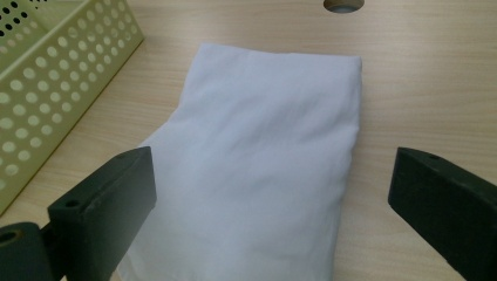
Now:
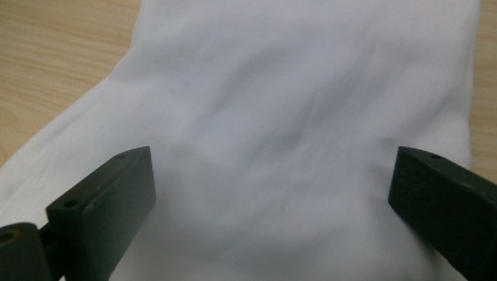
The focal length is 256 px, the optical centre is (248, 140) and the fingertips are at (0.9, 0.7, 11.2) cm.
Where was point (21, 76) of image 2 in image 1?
[121, 127]
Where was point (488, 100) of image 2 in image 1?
[382, 117]
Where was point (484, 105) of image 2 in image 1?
[379, 120]
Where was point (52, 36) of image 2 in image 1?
[137, 105]
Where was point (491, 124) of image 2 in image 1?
[382, 130]
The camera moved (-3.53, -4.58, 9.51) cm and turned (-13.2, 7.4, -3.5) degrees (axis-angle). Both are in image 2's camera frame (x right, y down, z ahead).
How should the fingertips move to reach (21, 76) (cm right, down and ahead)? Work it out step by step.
Same point in image 1: (121, 127)
Lens distortion: small
Without the rotation = (121, 127) rotated by (13.2, -7.4, 3.5) degrees = (73, 52)
Disparity in x = 73 - 21 = 52 px
Pixels from centre = 73 - 248 = -175 px
Depth = (focal length × move right - pixels from centre × move ahead) / disparity = (256 × (-3.53) - (-175) × 9.51) / 52 = (-903.68 - (-1664.25)) / 52 = 760.57 / 52 = 14.6 cm
Right of the camera = (x - centre x) × depth / focal length = (21 - 248) × 14.6 / 256 = -12.9 cm
Down from the camera = (y - centre y) × depth / focal length = (76 - 140) × 14.6 / 256 = -3.6 cm
Offset = (right, down, depth) - fingertips = (-12.9, -3.6, 14.6) - (0.9, 0.7, 11.2) = (-13.8, -4.3, 3.4) cm
Is that point where the fingertips would close? no
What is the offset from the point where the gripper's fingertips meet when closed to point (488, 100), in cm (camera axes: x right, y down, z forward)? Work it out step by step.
Same point in image 1: (382, 117)
Lens distortion: small
Without the rotation = (382, 117) rotated by (13.2, -7.4, 3.5) degrees = (350, 66)
Disparity in x = 350 - 488 = -138 px
Pixels from centre = 350 - 248 = 102 px
Depth = (focal length × move right - pixels from centre × move ahead) / disparity = (256 × (-3.53) - 102 × 9.51) / (-138) = (-903.68 - 970.02) / (-138) = -1873.7 / (-138) = 13.6 cm
Right of the camera ≈ 12.9 cm
Down from the camera ≈ -2.2 cm
Offset = (right, down, depth) - fingertips = (12.9, -2.2, 13.6) - (0.9, 0.7, 11.2) = (12.0, -2.9, 2.4) cm
Is that point where the fingertips would close? no
